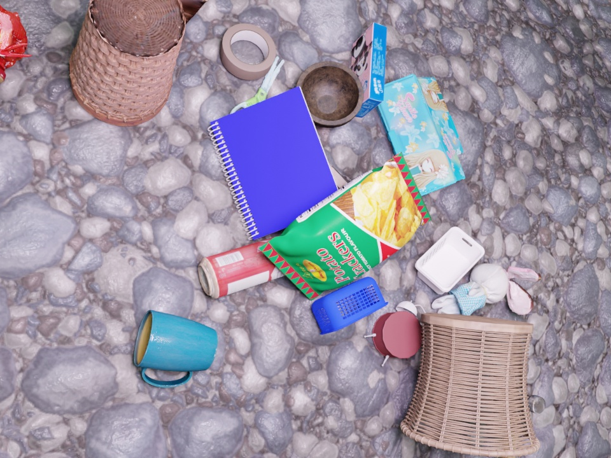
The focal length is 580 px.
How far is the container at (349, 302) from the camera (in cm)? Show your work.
Opposite edges: (315, 320), (379, 289)
Physical span ≈ 12.1 cm
Span in the image = √((379 - 315)² + (320 - 289)²) = 71 px
Depth = focal length · physical span / span in the image = 580 · 12.1 / 71 = 98.8 cm
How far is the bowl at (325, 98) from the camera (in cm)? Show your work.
Opposite edges: (296, 85), (361, 85)
Physical span ≈ 11.8 cm
Span in the image = 361 - 296 = 65 px
Depth = focal length · physical span / span in the image = 580 · 11.8 / 65 = 105.3 cm
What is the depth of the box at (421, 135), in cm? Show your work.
Opposite edges: (400, 78), (443, 188)
Physical span ≈ 23.3 cm
Span in the image = √((443 - 400)² + (188 - 78)²) = 118 px
Depth = focal length · physical span / span in the image = 580 · 23.3 / 118 = 114.5 cm
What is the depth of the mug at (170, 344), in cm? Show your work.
Opposite edges: (134, 349), (217, 349)
Physical span ≈ 12.3 cm
Span in the image = 217 - 134 = 83 px
Depth = focal length · physical span / span in the image = 580 · 12.3 / 83 = 86.0 cm
